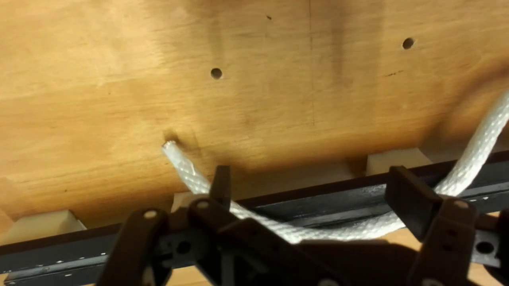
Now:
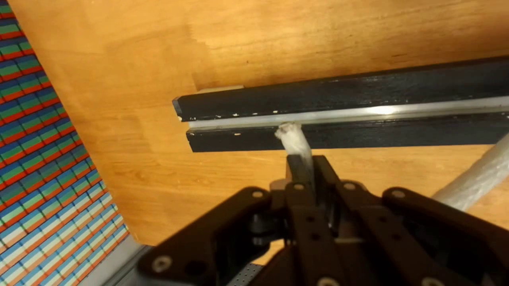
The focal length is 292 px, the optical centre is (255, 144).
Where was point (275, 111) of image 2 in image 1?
[103, 253]
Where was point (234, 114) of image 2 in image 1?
[58, 261]
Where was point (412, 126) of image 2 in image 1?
hidden
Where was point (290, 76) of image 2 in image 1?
[119, 197]
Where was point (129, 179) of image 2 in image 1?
out of view
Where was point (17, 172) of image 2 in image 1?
out of view
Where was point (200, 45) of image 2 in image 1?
out of view
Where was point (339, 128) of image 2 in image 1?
hidden
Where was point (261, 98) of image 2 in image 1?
[83, 246]
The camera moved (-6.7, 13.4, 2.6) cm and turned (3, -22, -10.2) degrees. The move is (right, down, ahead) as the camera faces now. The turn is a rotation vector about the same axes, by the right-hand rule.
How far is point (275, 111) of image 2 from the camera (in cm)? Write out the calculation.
Same point in image 1: (103, 253)
Lens distortion: small
Corrected for the turn = (103, 253) rotated by (-3, 22, 10.2) degrees = (209, 240)
Shift in y = 240 - 111 = 129 px
Pixels from centre = 240 - 144 = 96 px
Depth = (focal length × move down - pixels from centre × move ahead) / shift = (292 × 13.4 - 96 × 2.6) / 129 = (3912.8 - 249.6) / 129 = 3663.2 / 129 = 28.4 cm
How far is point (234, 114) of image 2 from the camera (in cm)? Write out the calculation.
Same point in image 1: (58, 261)
Lens distortion: small
Corrected for the turn = (58, 261) rotated by (-3, 22, 10.2) degrees = (175, 236)
Shift in y = 236 - 114 = 122 px
Pixels from centre = 236 - 144 = 92 px
Depth = (focal length × move down - pixels from centre × move ahead) / shift = (292 × 13.4 - 92 × 2.6) / 122 = (3912.8 - 239.2) / 122 = 3673.6 / 122 = 30.1 cm
